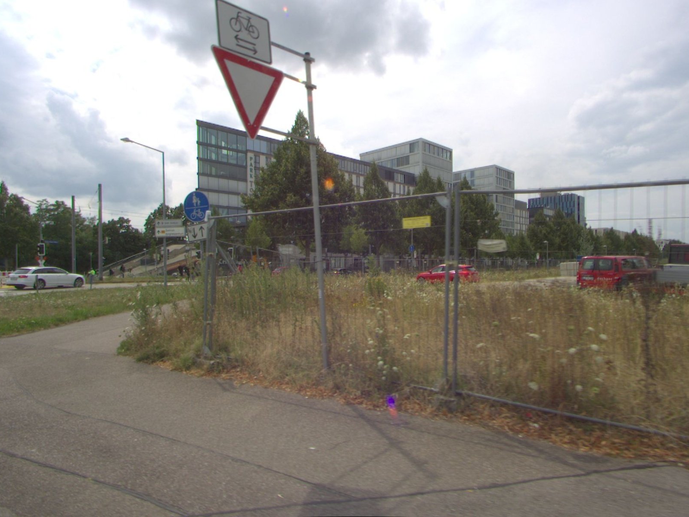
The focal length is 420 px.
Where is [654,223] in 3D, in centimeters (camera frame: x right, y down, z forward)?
(231, -25, 310)

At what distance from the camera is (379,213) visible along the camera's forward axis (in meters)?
44.6

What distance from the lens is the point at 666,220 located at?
302cm

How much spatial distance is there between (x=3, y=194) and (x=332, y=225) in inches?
1962

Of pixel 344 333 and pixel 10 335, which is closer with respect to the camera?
pixel 344 333

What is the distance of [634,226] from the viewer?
3038 mm

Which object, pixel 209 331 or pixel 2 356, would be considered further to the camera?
pixel 2 356

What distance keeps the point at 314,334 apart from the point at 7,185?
70.6 meters

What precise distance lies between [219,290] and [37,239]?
213 ft

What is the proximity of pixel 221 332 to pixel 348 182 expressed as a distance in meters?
30.1

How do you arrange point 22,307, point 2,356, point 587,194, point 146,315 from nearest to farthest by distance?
point 587,194 → point 146,315 → point 2,356 → point 22,307

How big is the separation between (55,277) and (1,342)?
80.1 feet

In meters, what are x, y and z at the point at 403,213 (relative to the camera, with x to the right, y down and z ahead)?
(7.32, -5.41, 52.32)

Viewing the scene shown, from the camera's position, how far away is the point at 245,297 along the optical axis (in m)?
6.79

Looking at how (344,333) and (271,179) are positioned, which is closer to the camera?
(344,333)

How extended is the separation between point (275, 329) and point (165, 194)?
28.0 metres

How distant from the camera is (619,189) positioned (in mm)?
3182

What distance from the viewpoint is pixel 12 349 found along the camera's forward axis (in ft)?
26.4

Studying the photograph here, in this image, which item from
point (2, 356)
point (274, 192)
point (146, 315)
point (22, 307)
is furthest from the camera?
point (274, 192)

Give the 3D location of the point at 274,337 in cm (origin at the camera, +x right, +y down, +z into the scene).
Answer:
(-100, 108, 601)

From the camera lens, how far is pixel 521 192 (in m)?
3.53

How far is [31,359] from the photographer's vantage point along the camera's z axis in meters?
6.95

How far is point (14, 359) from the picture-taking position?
693 cm
